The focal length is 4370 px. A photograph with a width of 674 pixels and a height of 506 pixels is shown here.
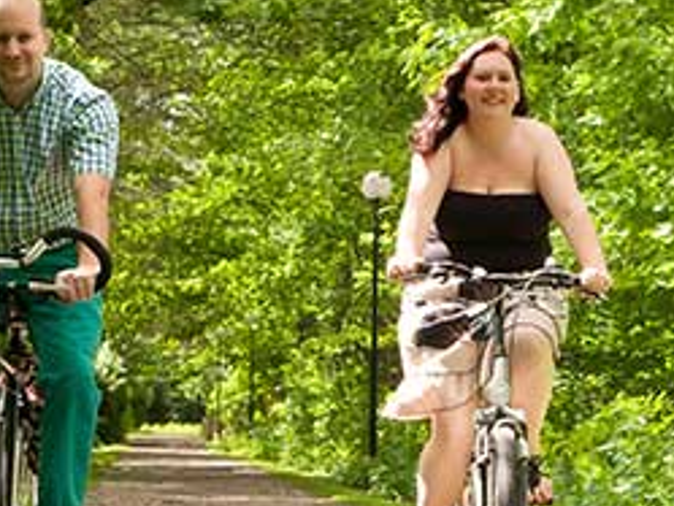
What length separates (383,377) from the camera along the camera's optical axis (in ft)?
226

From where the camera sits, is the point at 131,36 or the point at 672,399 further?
the point at 131,36

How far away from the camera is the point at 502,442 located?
48.7 ft

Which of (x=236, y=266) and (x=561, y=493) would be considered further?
(x=236, y=266)

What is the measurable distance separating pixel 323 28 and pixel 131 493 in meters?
10.9

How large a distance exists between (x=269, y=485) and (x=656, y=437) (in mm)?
28018

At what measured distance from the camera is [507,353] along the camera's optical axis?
50.4ft

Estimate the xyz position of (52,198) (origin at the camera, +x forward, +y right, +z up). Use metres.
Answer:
(13.75, -0.89, 0.17)

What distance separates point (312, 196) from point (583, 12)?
26569 millimetres

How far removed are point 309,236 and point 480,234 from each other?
50.6m

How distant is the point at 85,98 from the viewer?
13.7 m

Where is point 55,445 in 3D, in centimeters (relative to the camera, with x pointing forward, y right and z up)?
(1368, -88, -60)

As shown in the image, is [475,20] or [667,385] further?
[475,20]

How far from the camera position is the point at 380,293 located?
212 ft

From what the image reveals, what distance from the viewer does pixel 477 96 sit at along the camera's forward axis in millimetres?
15649

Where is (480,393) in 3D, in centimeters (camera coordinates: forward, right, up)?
(1572, 52, -51)

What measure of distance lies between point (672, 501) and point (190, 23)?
121ft

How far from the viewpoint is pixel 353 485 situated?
184 ft

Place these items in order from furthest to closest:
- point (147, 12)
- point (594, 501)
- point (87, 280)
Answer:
point (147, 12) → point (594, 501) → point (87, 280)

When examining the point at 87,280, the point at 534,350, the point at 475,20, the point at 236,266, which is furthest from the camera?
the point at 236,266

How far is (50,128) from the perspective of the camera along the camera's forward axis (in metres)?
13.7

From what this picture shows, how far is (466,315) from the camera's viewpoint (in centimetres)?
1549

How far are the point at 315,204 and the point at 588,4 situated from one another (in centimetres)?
2742
